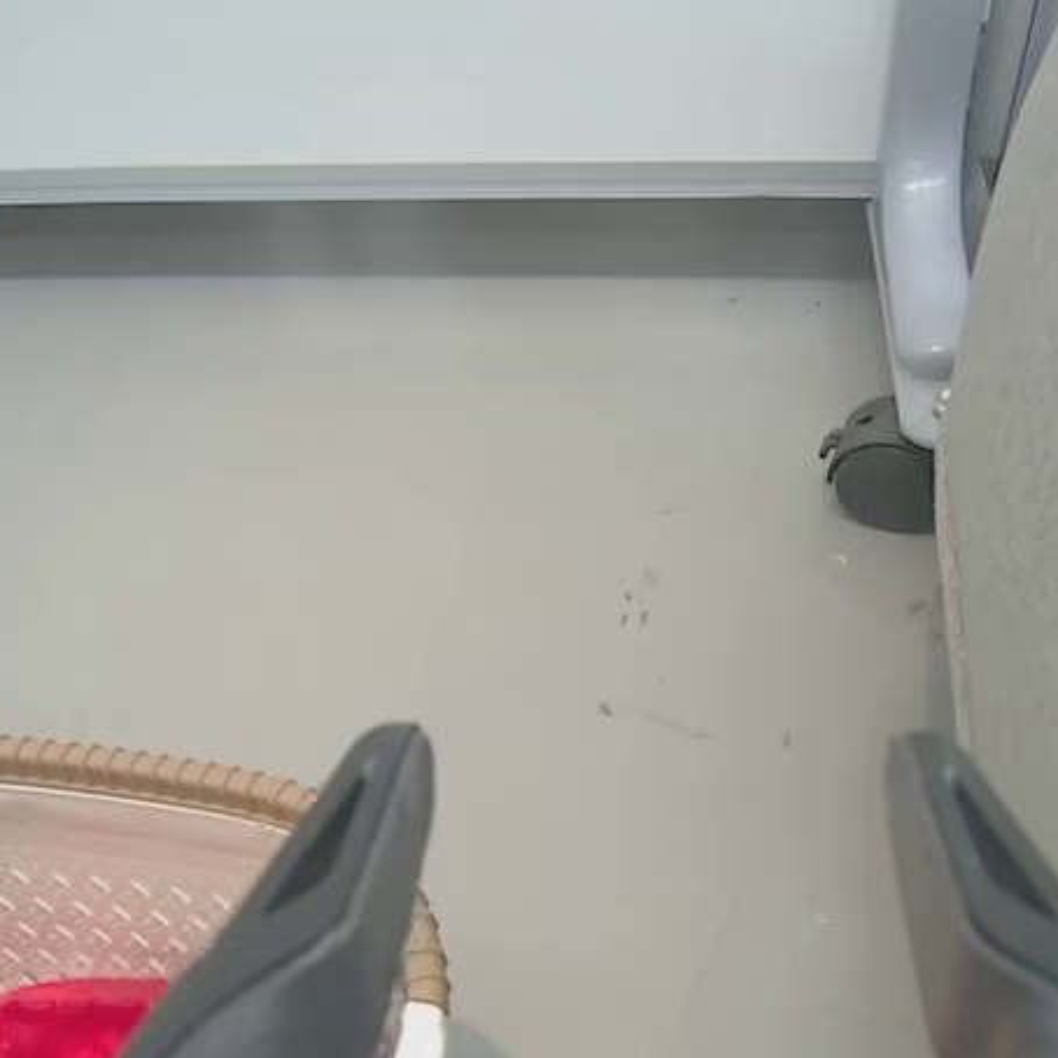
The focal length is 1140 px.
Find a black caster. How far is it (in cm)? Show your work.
Location: (879, 469)
Edge pixels: (877, 399), (877, 527)
Apparent size = 527 - 399 = 128 px
True size ~ 5.8 cm
Depth = focal length * true size / apparent size = 1140 * 5.8 / 128 = 51.7 cm
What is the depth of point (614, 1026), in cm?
39.9
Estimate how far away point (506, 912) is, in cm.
42.7
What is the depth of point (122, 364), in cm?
64.6
